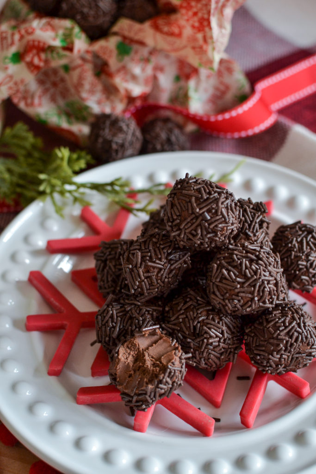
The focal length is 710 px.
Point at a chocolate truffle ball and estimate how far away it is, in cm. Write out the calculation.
Position in the image: (203, 330)
Edges: (173, 300), (234, 360)
Span in the image = √((234 - 173)² + (360 - 300)²) = 86 px
Actual span ≈ 3.2 cm
Distance from the camera = focal length · actual span / span in the image = 710 · 3.2 / 86 = 26.4 cm
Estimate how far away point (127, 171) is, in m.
0.355
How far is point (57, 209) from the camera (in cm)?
33.1
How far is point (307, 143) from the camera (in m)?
0.378
